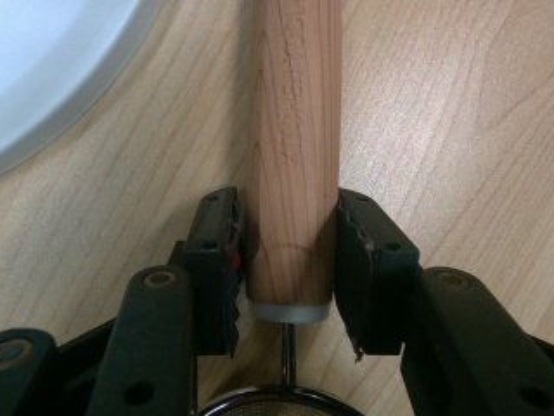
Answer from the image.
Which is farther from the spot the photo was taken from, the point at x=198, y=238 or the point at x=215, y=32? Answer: The point at x=215, y=32.
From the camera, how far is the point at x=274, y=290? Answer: 8.5 cm.
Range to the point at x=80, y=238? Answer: 10.4 cm.
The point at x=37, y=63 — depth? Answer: 9.2 cm.
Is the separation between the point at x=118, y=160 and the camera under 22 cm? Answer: Yes.
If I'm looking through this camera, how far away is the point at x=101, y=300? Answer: 10.6 cm.
